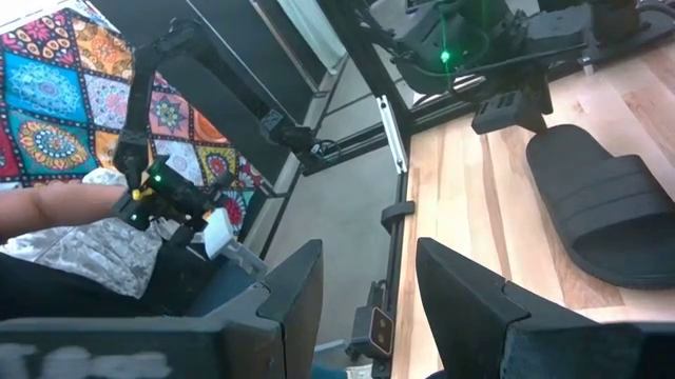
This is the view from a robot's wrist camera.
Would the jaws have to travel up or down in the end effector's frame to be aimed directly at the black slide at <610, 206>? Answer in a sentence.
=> Shift down.
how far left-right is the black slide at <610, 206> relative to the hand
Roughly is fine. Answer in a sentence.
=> That's 25 cm right.
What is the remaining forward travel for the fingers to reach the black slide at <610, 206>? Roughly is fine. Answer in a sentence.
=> It's 20 cm.
